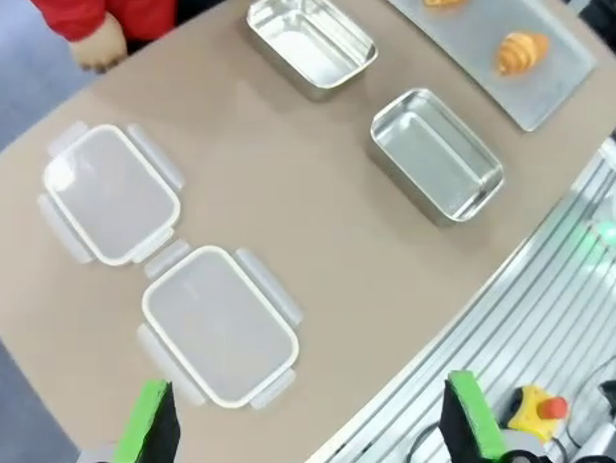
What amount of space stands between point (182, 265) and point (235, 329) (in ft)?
0.34

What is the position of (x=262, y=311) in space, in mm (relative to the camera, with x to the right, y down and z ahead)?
(-56, 99, 590)

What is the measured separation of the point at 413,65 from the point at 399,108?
132mm

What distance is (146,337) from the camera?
1.836ft

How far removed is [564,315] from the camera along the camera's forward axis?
80.6cm

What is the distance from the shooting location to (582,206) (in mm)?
883

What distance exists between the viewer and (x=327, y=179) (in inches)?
25.80

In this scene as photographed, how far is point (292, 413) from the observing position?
1.833 ft

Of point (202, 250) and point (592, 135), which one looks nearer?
point (202, 250)

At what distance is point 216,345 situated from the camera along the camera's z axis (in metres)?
0.57

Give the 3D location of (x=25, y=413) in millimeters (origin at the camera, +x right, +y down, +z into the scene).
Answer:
(-870, 547, 1224)

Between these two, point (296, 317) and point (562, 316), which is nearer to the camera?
point (296, 317)

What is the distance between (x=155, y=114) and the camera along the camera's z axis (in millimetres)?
647

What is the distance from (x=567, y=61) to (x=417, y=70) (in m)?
0.35

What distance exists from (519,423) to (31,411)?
1.33m

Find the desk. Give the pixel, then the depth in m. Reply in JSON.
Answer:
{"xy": [285, 183], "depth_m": 0.645}

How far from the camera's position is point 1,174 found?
1.927 feet
